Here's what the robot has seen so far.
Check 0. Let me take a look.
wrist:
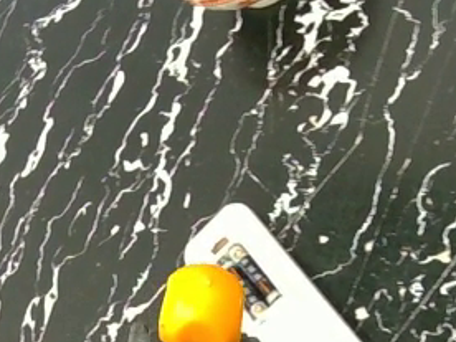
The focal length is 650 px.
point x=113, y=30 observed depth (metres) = 0.535
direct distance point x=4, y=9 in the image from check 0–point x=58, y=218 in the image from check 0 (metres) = 0.268
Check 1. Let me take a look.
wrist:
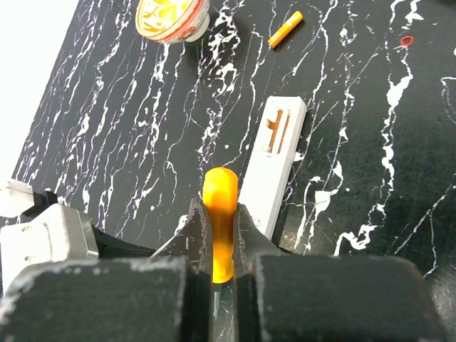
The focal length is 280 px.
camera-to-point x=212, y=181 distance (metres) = 0.119
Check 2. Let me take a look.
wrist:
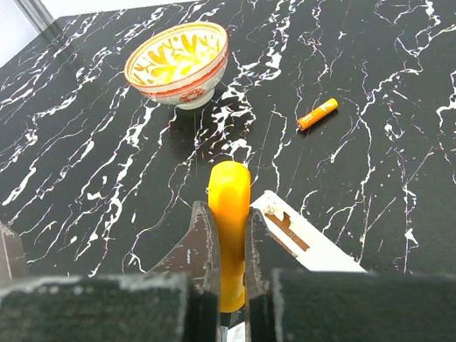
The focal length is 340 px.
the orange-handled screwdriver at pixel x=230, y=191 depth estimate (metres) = 0.121
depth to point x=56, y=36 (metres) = 0.658
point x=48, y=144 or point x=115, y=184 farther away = point x=48, y=144
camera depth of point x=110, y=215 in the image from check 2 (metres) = 0.320
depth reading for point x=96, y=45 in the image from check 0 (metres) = 0.539
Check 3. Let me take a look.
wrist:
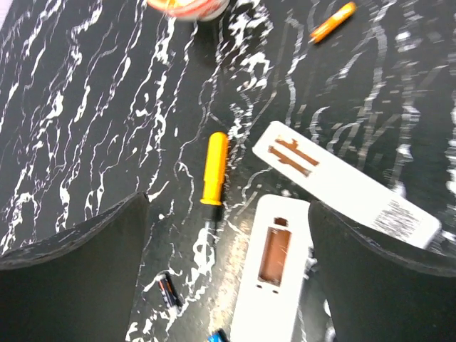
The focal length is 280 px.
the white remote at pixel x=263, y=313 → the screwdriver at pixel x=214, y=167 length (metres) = 0.134
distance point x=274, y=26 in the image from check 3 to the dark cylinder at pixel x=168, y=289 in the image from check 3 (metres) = 0.293
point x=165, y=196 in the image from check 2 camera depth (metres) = 0.316
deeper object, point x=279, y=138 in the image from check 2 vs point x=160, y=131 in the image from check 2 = point x=160, y=131 in the image from check 2
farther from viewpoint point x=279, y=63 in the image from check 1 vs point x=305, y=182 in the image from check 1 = point x=279, y=63 in the image from check 1
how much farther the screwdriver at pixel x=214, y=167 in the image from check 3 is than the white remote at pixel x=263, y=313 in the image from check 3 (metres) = 0.046
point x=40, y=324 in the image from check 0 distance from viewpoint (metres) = 0.439
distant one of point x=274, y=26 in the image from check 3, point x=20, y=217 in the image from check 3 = point x=20, y=217 in the image from check 3
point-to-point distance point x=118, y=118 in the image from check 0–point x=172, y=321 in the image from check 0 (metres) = 0.386
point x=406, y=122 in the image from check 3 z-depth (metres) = 0.229
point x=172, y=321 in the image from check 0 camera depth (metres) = 0.114
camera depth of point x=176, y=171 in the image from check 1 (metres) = 0.345
